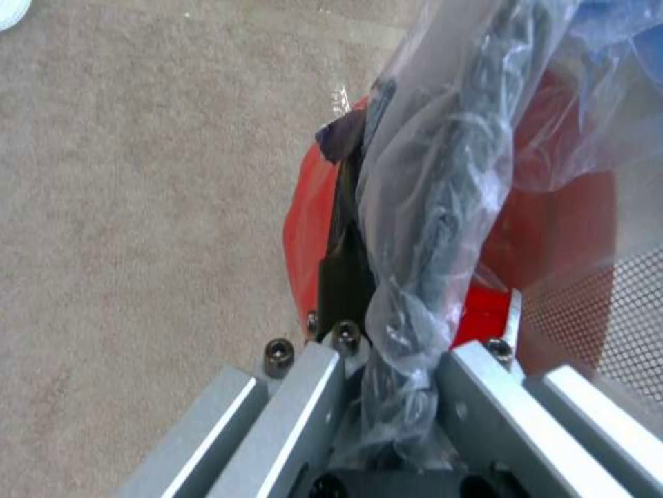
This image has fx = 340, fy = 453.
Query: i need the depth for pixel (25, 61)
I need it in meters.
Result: 0.364 m
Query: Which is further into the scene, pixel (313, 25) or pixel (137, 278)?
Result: pixel (313, 25)
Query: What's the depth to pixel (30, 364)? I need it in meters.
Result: 0.317 m
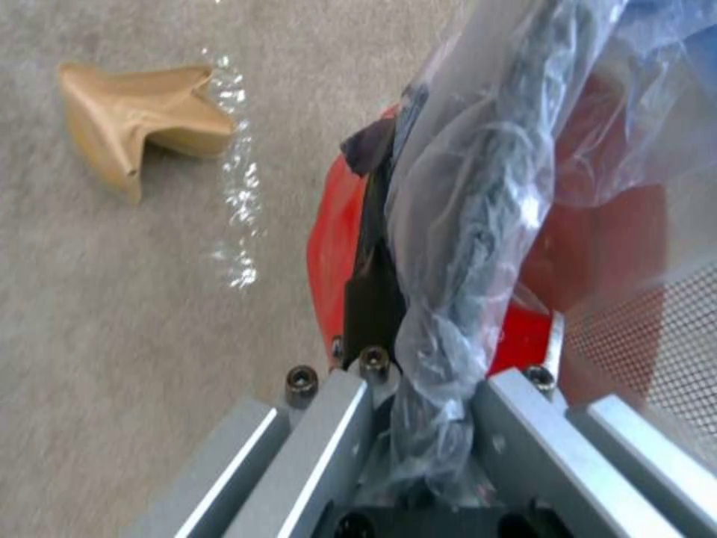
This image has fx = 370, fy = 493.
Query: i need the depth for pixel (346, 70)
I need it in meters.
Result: 0.526 m
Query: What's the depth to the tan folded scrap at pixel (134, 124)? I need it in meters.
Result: 0.328 m
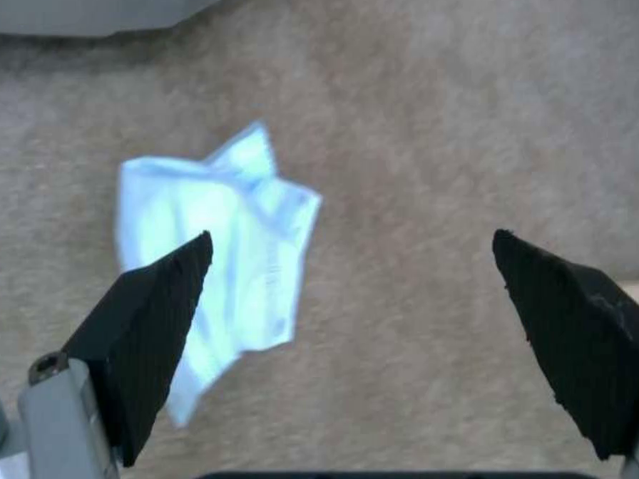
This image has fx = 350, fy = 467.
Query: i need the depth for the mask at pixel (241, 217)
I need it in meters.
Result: 0.182 m
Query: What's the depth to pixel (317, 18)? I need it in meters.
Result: 0.271 m
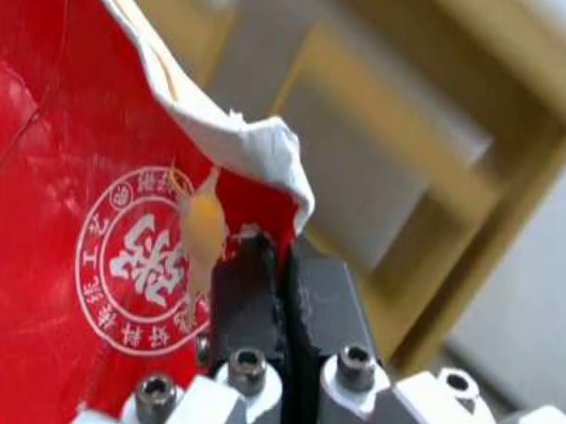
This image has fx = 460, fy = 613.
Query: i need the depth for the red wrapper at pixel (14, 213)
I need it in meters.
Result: 0.170 m
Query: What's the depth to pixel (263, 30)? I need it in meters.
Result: 1.397 m
